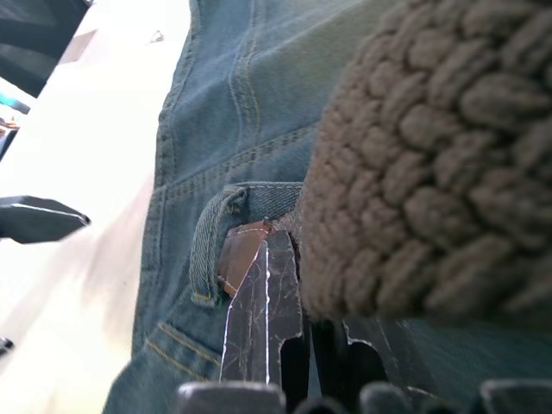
Camera distance of point <72, 94> (centimetres)? A rough figure will do.
About 44 cm.

What is the distance between the camera and point <255, 91> (centimetres)? A rough figure will do.
About 20 cm.

Depth to point <345, 137>, please. In centimetres, please. A rough figure will do.
About 6 cm.

